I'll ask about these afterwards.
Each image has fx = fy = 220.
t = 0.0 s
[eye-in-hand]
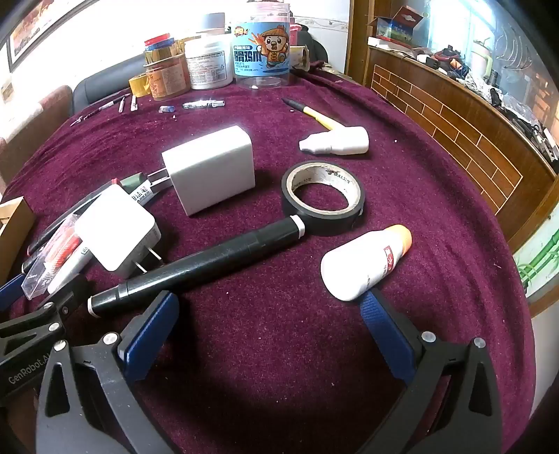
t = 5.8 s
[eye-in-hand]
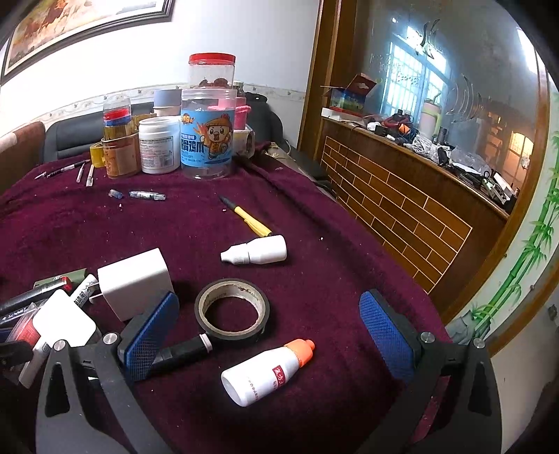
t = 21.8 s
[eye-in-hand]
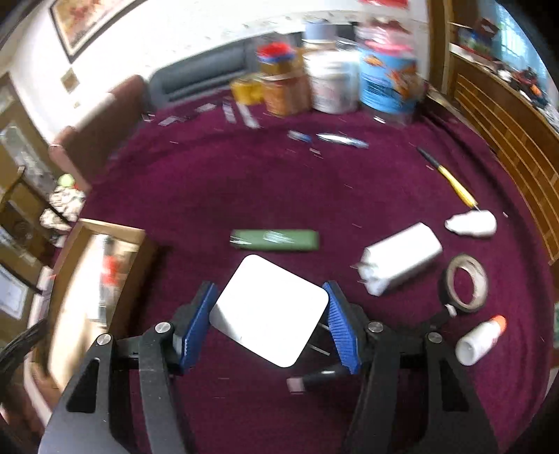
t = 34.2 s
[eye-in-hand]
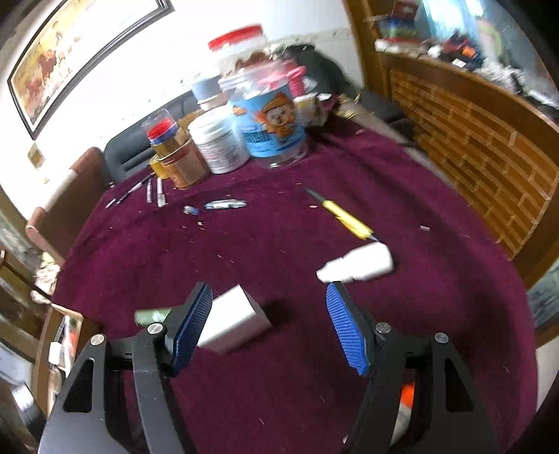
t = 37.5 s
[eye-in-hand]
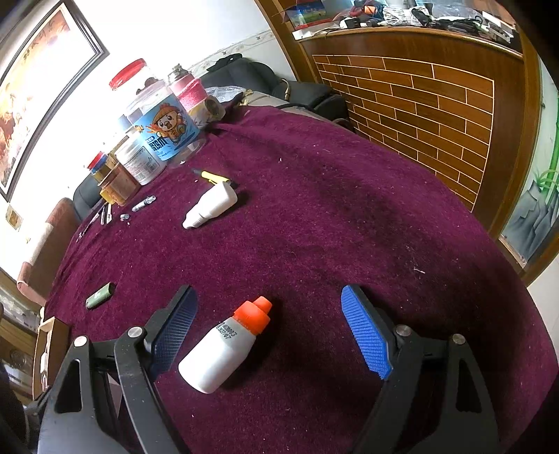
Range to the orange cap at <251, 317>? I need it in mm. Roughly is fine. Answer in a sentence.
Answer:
Measured from the camera, the orange cap at <251, 317> is 115 mm away.
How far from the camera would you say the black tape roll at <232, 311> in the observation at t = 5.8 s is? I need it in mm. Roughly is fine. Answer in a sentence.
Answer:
From where the picture was taken, the black tape roll at <232, 311> in the observation at t = 5.8 s is about 168 mm away.
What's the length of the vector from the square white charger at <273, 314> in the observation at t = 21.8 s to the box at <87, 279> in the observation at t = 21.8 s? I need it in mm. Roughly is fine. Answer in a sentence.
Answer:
The straight-line distance between the square white charger at <273, 314> in the observation at t = 21.8 s and the box at <87, 279> in the observation at t = 21.8 s is 325 mm.
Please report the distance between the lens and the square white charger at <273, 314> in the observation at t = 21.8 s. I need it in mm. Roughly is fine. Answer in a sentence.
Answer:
Relative to the camera, the square white charger at <273, 314> in the observation at t = 21.8 s sits at a depth of 96 mm.
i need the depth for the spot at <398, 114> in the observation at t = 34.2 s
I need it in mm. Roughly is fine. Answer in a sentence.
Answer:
The spot at <398, 114> in the observation at t = 34.2 s is at a depth of 779 mm.
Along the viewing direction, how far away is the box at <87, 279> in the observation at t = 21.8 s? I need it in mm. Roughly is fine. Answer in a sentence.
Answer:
From the lens, the box at <87, 279> in the observation at t = 21.8 s is about 244 mm away.
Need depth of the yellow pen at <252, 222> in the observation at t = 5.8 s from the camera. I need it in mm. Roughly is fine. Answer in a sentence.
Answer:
The distance from the camera to the yellow pen at <252, 222> in the observation at t = 5.8 s is 264 mm.
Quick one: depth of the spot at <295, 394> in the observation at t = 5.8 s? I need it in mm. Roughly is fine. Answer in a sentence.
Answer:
The spot at <295, 394> in the observation at t = 5.8 s sits 115 mm from the camera.
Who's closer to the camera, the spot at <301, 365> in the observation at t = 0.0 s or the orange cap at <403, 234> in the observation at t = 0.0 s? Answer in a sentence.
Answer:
Out of the spot at <301, 365> in the observation at t = 0.0 s and the orange cap at <403, 234> in the observation at t = 0.0 s, closest to the camera is the spot at <301, 365> in the observation at t = 0.0 s.
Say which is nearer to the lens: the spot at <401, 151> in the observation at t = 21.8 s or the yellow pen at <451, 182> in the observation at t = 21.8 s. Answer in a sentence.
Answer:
Comparing the spot at <401, 151> in the observation at t = 21.8 s and the yellow pen at <451, 182> in the observation at t = 21.8 s, the smaller distance from the camera belongs to the yellow pen at <451, 182> in the observation at t = 21.8 s.
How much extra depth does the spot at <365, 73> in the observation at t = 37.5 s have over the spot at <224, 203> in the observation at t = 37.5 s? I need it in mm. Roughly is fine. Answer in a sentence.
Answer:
From the camera, the spot at <365, 73> in the observation at t = 37.5 s is more distant than the spot at <224, 203> in the observation at t = 37.5 s by 405 mm.
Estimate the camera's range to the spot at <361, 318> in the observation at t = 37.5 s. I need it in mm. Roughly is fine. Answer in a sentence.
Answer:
The image puts the spot at <361, 318> in the observation at t = 37.5 s at a depth of 85 mm.
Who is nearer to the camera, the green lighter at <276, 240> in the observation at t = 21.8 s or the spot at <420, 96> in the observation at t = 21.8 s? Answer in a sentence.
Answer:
Out of the green lighter at <276, 240> in the observation at t = 21.8 s and the spot at <420, 96> in the observation at t = 21.8 s, closest to the camera is the green lighter at <276, 240> in the observation at t = 21.8 s.
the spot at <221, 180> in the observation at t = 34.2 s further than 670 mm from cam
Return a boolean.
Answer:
False
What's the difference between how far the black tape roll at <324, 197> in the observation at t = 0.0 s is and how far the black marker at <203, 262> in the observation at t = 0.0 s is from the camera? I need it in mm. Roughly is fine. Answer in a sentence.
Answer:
Relative to the camera, the black tape roll at <324, 197> in the observation at t = 0.0 s is deeper than the black marker at <203, 262> in the observation at t = 0.0 s by 44 mm.
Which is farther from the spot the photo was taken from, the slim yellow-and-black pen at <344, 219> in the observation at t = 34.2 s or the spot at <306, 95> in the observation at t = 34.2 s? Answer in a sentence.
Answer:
Between the slim yellow-and-black pen at <344, 219> in the observation at t = 34.2 s and the spot at <306, 95> in the observation at t = 34.2 s, the greater distance from the camera belongs to the spot at <306, 95> in the observation at t = 34.2 s.
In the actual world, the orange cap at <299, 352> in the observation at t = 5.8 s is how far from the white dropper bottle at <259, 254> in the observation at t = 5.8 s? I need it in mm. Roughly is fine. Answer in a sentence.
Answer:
distance from the orange cap at <299, 352> in the observation at t = 5.8 s to the white dropper bottle at <259, 254> in the observation at t = 5.8 s is roughly 103 mm
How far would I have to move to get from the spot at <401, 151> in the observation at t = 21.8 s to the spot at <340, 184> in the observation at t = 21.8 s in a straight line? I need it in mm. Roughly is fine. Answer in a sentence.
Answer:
Going straight from the spot at <401, 151> in the observation at t = 21.8 s to the spot at <340, 184> in the observation at t = 21.8 s covers 118 mm.
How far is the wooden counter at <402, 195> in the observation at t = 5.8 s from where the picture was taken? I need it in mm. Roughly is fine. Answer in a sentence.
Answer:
The distance between the camera and the wooden counter at <402, 195> in the observation at t = 5.8 s comes out to 690 mm.
